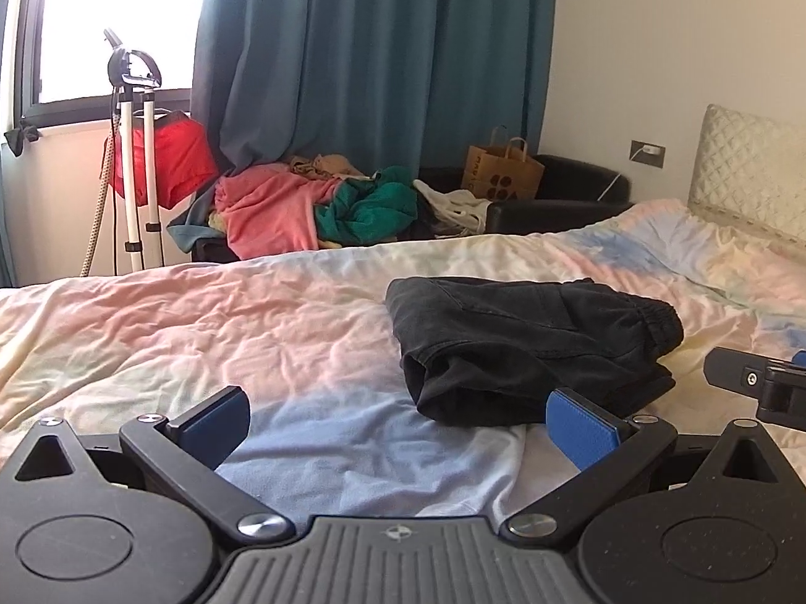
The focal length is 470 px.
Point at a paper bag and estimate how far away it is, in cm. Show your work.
Position in the image: (503, 172)
Endpoints: (466, 157), (541, 175)
Size in the image = √((541 − 466)² + (175 − 157)²) = 77 px
True size ≈ 33.8 cm
Distance = focal length × true size / size in the image = 470 × 33.8 / 77 = 206.3 cm
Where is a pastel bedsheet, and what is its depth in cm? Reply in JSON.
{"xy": [148, 345], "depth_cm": 54.4}
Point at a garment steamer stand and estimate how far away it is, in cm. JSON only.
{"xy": [129, 180], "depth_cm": 116.4}
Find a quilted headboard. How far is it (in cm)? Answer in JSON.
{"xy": [791, 178], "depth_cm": 99.1}
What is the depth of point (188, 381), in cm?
49.2
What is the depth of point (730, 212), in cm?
120.7
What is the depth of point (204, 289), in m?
0.69
